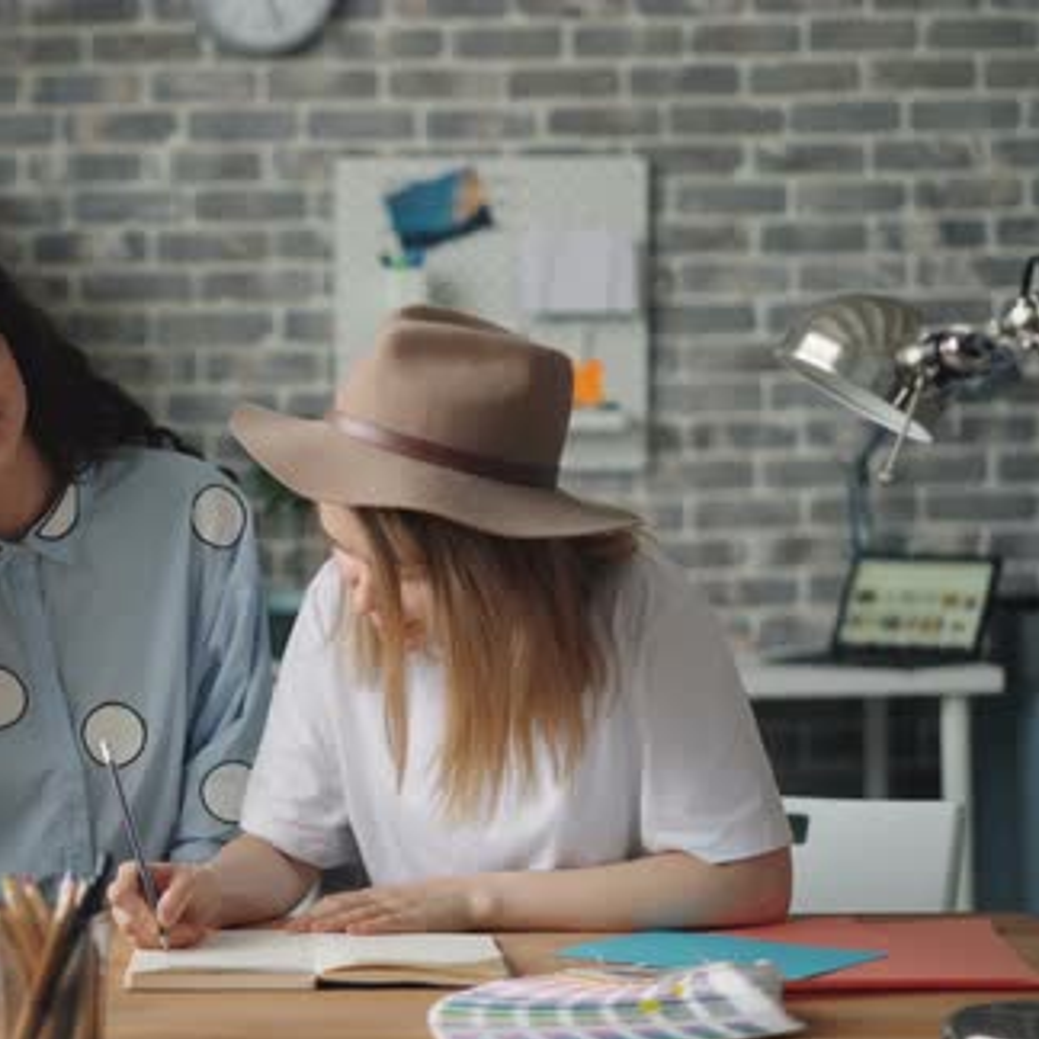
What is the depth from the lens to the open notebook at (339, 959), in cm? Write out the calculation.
Edge pixels: (129, 962), (504, 954)
True size across the line of sight ≈ 29.7 cm
Apparent size = √((504 - 129)² + (962 - 954)²) = 375 px
Focal length ≈ 2230 px
Distance from the camera = focal length · true size / apparent size = 2230 · 29.7 / 375 = 176.6 cm
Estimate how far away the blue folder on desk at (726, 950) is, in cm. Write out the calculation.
Edge pixels: (563, 952), (884, 954)
True size across the line of sight ≈ 26.0 cm
Apparent size = √((884 - 563)² + (954 - 952)²) = 321 px
Distance from the camera = focal length · true size / apparent size = 2230 · 26.0 / 321 = 180.6 cm
